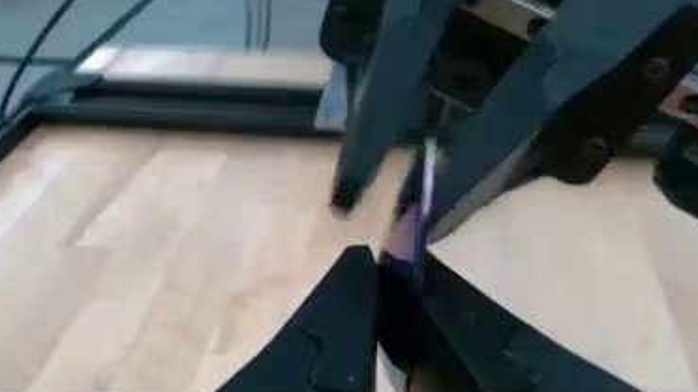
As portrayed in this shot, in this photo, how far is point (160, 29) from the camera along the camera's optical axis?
9.345 feet

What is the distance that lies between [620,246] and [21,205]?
457mm

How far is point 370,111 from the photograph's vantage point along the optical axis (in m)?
0.115

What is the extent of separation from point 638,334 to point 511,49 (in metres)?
0.273

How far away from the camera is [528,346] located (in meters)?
0.070

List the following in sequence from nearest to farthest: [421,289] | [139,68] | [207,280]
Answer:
[421,289]
[207,280]
[139,68]

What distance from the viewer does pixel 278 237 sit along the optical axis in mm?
446

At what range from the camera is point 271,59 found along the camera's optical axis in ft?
2.163

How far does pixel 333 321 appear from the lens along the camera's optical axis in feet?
0.248

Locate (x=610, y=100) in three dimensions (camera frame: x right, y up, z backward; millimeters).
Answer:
(63, 23, -147)

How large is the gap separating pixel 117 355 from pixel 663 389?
31.4cm

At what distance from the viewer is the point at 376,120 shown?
4.50 inches

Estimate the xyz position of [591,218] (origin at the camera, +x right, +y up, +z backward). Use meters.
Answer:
(0.179, -0.016, -0.457)

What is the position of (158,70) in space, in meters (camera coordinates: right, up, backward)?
(-0.207, 0.137, -0.644)

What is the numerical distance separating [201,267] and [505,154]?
1.107ft

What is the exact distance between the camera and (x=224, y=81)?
0.601m

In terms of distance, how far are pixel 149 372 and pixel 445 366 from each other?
322 millimetres

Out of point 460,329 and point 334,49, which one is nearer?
point 460,329

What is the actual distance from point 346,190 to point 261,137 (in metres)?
0.448

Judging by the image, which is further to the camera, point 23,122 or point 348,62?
point 23,122

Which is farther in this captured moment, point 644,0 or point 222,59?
point 222,59

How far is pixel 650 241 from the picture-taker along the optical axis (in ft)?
1.433

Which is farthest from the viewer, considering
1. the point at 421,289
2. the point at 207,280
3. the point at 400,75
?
the point at 207,280
